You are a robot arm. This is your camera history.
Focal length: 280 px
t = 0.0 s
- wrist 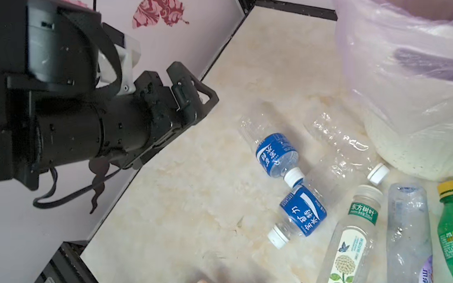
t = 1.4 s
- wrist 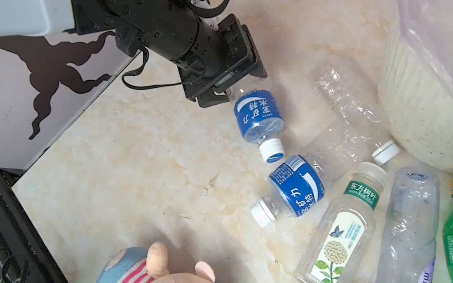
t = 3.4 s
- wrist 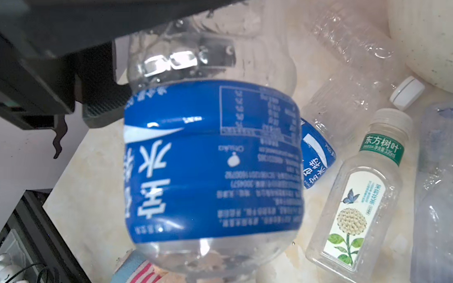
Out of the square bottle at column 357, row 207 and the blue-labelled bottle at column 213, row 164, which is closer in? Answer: the blue-labelled bottle
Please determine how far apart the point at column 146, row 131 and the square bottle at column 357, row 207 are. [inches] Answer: about 8.1 inches
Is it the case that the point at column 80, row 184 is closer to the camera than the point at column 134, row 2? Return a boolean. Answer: false
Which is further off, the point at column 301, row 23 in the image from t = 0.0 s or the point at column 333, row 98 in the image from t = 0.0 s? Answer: the point at column 301, row 23 in the image from t = 0.0 s
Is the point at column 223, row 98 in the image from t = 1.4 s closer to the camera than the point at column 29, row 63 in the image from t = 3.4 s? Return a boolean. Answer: false
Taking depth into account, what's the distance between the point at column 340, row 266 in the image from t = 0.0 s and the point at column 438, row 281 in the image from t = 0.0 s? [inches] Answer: about 5.4 inches
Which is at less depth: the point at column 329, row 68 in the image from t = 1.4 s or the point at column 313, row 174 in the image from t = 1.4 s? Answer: the point at column 313, row 174 in the image from t = 1.4 s
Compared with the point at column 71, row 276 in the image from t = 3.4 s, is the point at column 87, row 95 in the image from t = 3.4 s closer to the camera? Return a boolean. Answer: true
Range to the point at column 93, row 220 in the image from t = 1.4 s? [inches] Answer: about 18.4 inches
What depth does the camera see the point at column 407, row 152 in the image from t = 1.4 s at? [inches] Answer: about 13.8 inches
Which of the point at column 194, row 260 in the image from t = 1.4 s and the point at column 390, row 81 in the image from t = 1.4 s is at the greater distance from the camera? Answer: the point at column 194, row 260 in the image from t = 1.4 s
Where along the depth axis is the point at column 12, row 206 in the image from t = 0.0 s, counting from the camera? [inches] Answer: about 23.1 inches
